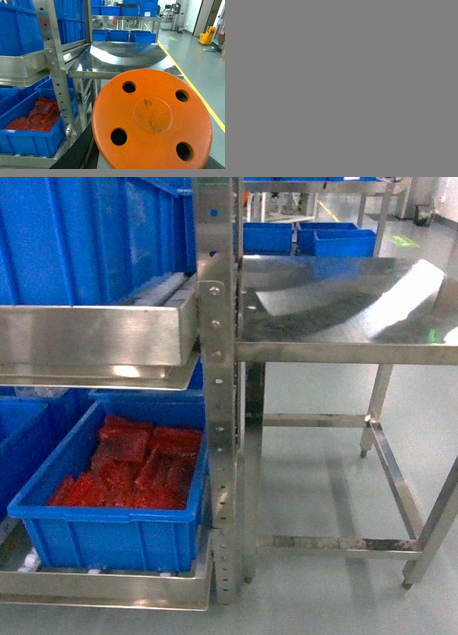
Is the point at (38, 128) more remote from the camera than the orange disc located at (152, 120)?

Yes

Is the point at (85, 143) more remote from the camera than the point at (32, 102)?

No

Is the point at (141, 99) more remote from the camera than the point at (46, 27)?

No

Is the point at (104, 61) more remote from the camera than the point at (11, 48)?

Yes

